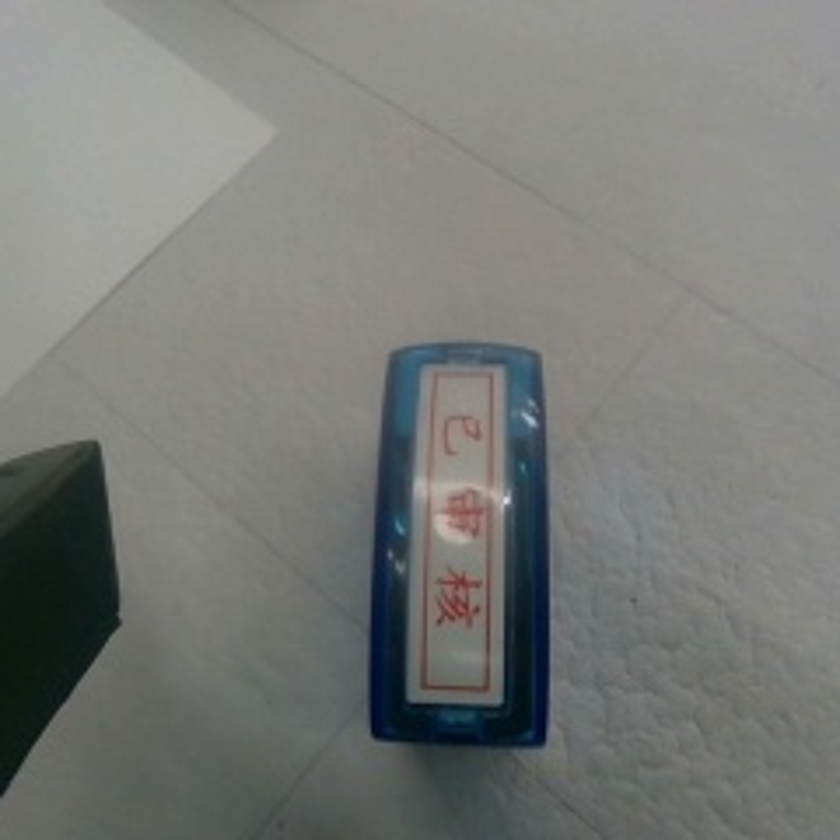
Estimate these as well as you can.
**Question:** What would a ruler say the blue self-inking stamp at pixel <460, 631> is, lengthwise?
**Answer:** 4.6cm.

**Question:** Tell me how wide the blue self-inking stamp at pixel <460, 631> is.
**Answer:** 1.9cm.

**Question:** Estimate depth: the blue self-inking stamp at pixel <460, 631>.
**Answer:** 8.0cm.

